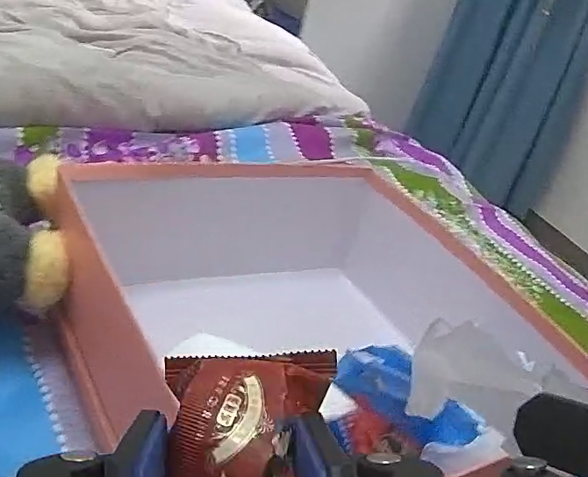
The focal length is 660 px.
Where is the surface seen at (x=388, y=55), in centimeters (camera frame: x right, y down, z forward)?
(36.0, -68.6, 238.9)

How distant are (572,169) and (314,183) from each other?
6.782ft

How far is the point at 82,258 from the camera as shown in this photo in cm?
41.4

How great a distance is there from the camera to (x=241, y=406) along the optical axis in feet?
0.507

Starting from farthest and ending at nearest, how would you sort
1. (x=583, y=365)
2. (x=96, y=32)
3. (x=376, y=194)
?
(x=96, y=32)
(x=376, y=194)
(x=583, y=365)

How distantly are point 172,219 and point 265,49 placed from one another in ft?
2.371

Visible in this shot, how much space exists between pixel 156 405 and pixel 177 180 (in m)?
0.256

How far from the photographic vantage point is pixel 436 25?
96.19 inches

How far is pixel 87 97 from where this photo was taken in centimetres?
73.0

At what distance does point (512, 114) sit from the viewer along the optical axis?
2.347 meters

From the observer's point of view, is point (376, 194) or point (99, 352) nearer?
point (99, 352)

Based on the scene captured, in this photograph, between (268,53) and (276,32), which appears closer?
(268,53)

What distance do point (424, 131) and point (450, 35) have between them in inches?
16.33

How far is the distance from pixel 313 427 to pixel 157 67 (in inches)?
33.47

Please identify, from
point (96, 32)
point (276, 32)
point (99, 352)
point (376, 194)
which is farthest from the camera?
point (276, 32)

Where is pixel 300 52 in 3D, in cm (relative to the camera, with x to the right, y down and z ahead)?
(1.7, -36.5, 125.3)

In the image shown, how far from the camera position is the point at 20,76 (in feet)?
2.232

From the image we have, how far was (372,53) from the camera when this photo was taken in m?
2.338

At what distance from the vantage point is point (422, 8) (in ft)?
7.691

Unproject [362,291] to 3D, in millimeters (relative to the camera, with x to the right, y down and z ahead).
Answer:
(68, 52, 656)

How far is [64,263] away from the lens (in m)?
0.430
